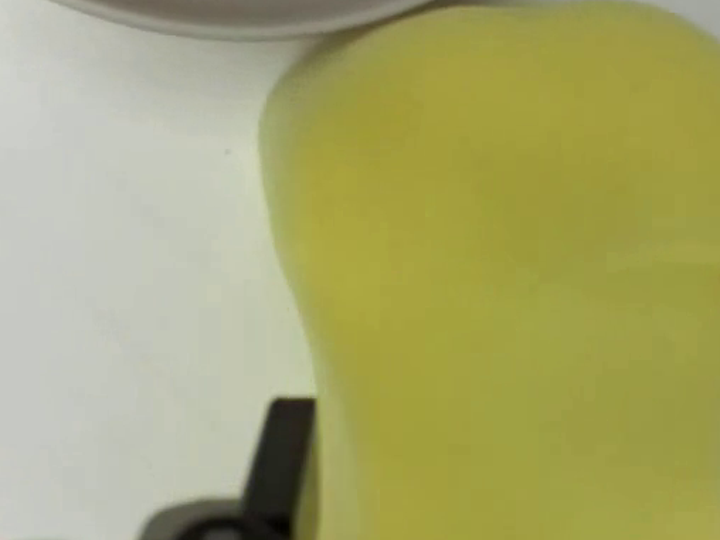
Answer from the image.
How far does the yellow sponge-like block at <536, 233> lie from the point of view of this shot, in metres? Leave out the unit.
0.244

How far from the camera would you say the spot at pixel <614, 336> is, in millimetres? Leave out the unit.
253

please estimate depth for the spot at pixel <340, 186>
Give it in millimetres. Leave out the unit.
234

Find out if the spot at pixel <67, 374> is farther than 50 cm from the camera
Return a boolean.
False

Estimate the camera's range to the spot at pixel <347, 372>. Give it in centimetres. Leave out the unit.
25.0

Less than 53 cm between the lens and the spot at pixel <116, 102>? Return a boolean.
True

